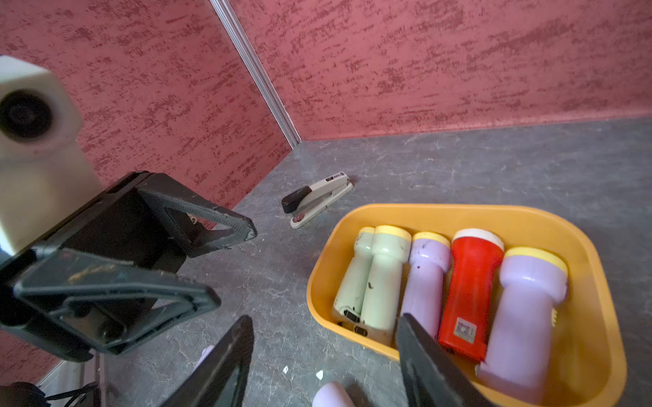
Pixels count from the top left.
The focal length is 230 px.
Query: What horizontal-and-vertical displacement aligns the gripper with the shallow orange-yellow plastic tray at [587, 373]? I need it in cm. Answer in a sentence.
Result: The end effector points straight at the shallow orange-yellow plastic tray after shifting 18.3 cm right and 8.4 cm down.
